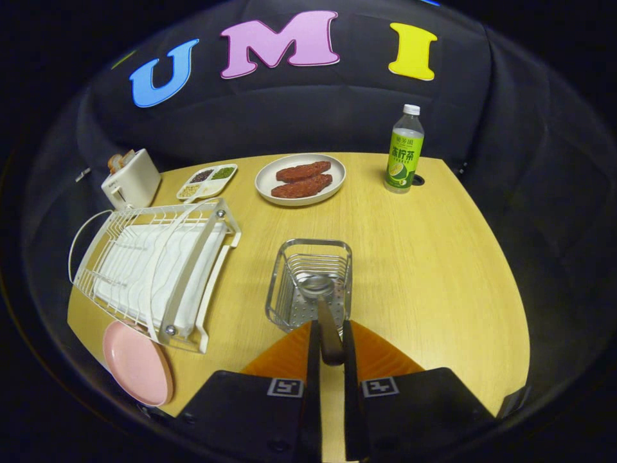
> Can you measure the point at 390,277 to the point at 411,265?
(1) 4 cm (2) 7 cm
1
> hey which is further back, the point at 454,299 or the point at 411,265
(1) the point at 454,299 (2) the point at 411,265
2
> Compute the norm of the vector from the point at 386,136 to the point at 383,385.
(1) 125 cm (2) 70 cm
2
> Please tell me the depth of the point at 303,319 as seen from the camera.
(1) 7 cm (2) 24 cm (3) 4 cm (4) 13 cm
2
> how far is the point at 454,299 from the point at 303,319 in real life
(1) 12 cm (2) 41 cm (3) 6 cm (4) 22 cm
4
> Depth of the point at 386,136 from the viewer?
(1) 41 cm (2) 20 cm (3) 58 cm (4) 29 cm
3
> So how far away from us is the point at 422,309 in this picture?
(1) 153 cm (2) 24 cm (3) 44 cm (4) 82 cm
2
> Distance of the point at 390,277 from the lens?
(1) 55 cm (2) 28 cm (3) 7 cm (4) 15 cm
2
